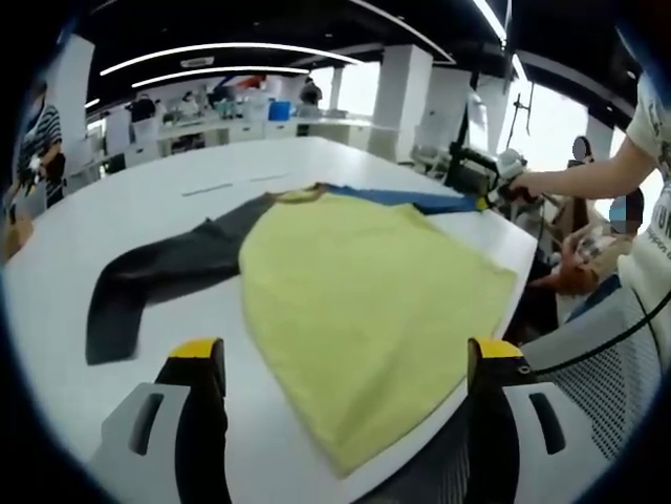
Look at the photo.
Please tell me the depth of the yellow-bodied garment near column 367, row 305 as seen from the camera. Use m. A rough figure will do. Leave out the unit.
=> 0.2
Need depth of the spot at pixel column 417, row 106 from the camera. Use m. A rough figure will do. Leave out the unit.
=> 3.3
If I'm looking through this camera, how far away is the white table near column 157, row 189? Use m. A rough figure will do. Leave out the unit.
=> 0.4
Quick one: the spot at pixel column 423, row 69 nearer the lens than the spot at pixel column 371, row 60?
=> Yes
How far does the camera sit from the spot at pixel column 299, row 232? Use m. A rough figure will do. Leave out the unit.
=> 0.3
